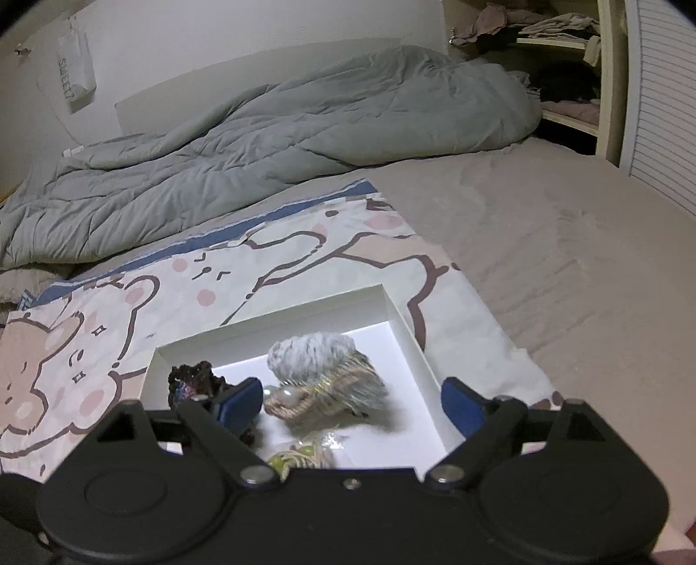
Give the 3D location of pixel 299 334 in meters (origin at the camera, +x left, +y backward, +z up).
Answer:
(0.060, -0.340, -0.034)

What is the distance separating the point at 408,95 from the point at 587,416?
101.5 cm

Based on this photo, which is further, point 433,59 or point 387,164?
point 433,59

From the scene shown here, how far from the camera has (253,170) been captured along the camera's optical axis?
0.707 meters

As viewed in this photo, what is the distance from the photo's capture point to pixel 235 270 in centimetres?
48.9

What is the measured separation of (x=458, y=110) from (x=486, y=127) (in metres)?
0.095

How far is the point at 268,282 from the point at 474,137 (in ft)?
2.294

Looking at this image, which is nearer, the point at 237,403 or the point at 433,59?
the point at 237,403

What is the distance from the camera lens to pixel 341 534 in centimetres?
4.1

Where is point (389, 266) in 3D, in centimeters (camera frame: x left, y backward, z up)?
(-4.4, -41.5, 4.6)

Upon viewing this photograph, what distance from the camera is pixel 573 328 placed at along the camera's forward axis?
32.1 cm

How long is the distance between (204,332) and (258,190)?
50.1 cm

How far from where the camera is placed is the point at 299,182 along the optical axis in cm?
75.0

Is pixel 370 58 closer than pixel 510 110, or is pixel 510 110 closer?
pixel 510 110

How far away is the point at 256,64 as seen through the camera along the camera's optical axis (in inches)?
35.93

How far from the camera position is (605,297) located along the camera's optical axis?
0.341 m

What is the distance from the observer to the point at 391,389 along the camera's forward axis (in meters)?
0.285
